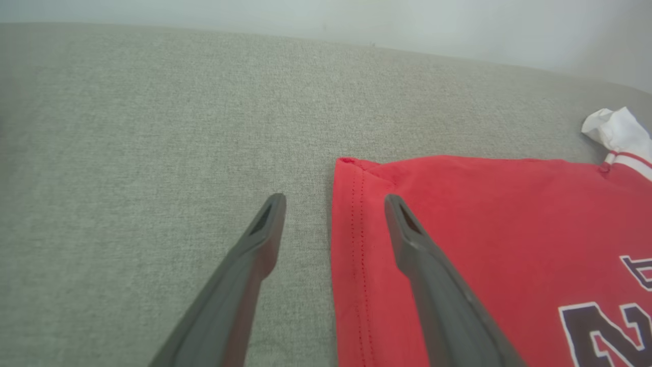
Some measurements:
Input: What's the depth to the spot at pixel [287, 229]?
Output: 14.0 cm
Input: How far off is the spot at pixel [340, 238] from whoever took this picture?
Output: 14.2 cm
Input: If I'm looking through this camera, how far away is the spot at pixel [229, 211]?
Output: 13.8 cm
